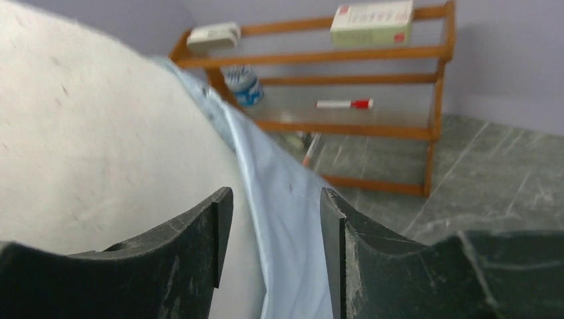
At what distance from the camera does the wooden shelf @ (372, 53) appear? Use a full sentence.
The camera sees the wooden shelf @ (372, 53) at a depth of 16.8 inches.
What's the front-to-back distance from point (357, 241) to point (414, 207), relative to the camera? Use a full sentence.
Relative to the camera, point (414, 207) is deeper than point (357, 241) by 19.5 inches.
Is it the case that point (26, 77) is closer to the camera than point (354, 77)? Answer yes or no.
yes
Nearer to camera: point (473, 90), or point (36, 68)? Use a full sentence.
When point (473, 90) and point (36, 68) are compared by distance to the camera, the closer is point (36, 68).
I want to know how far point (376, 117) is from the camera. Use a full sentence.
From the lens, point (376, 117) is about 21.0 inches away.
